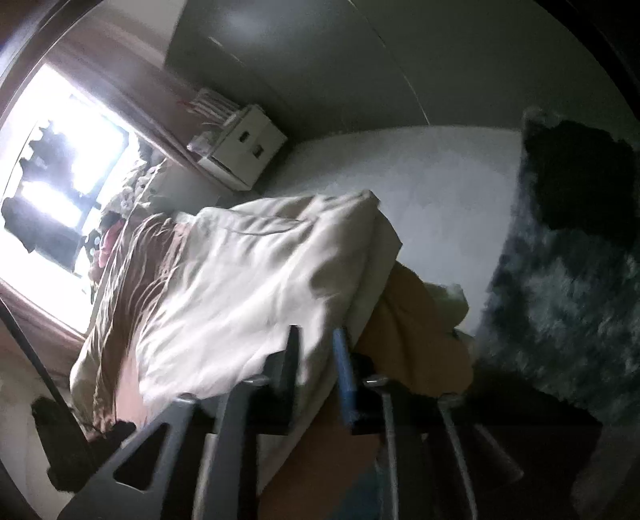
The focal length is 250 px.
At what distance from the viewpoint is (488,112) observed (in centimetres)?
72.7

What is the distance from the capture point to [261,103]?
51.41 inches

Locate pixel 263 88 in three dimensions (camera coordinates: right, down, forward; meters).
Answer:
(-0.319, -1.100, 1.176)

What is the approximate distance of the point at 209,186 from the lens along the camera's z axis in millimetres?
1703

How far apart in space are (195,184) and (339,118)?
115.0cm

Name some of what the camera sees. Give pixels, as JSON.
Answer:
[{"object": "dark shaggy rug", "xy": [568, 280]}, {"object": "mustard cloth", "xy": [412, 332]}]

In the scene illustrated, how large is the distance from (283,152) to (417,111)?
3.436ft

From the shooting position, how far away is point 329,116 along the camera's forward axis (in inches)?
48.46

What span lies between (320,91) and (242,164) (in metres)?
0.70

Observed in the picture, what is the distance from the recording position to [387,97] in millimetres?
950

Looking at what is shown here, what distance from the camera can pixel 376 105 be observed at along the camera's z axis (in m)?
1.03

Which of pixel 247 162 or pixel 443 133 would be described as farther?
pixel 247 162

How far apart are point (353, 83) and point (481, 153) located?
0.69 meters

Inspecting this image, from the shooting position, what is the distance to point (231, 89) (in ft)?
4.10

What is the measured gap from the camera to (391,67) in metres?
0.78

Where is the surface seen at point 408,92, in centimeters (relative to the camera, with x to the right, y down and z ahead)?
(42.9, -82.5, 86.9)

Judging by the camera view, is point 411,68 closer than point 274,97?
Yes
